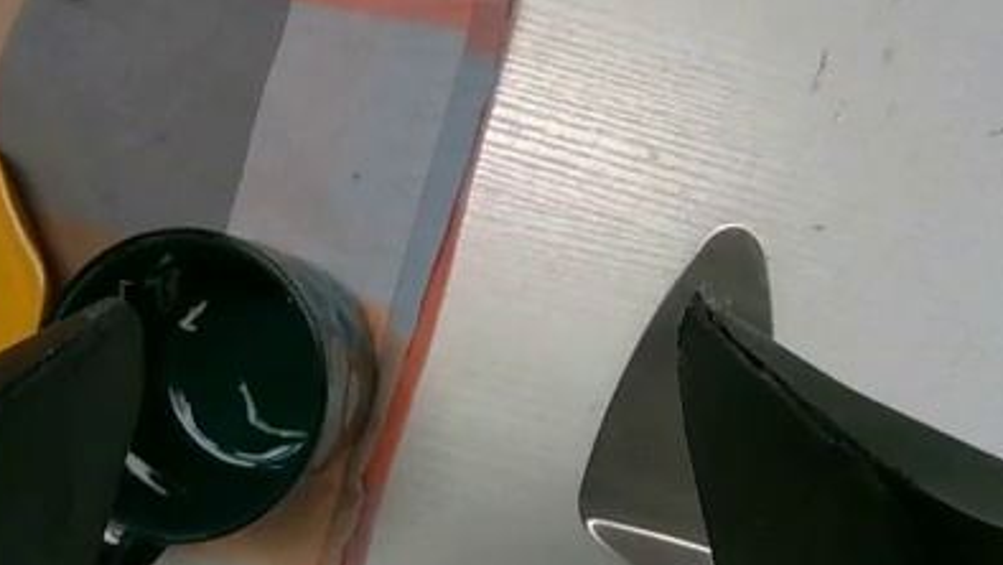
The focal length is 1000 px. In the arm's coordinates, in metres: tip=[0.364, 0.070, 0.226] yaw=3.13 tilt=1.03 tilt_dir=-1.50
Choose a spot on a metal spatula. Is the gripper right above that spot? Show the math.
Metal spatula: pixel (640, 505)
Spot straight below the gripper: (507, 338)
Gap right in the image ~ 0.046 m
Gap up in the image ~ -0.056 m
Image right, in the arm's axes = (cos(yaw), sin(yaw)) = (cos(3.13), sin(3.13)) = (-1.000, 0.012)
Image up, in the arm's axes = (-sin(yaw), cos(yaw)) = (-0.012, -1.000)
Move = gap right * image right + gap up * image up = 0.046 * (-1.000, 0.012) + (-0.056) * (-0.012, -1.000) = (-0.045, 0.057) m
Target = tip + move = (0.364, 0.070) + (-0.045, 0.057) = (0.319, 0.127) m
Distance to move = sqrt((-0.045)**2 + 0.057**2) = 0.073 m
Lined up (within 0.02 m)? 0.073 >= 0.02, so no
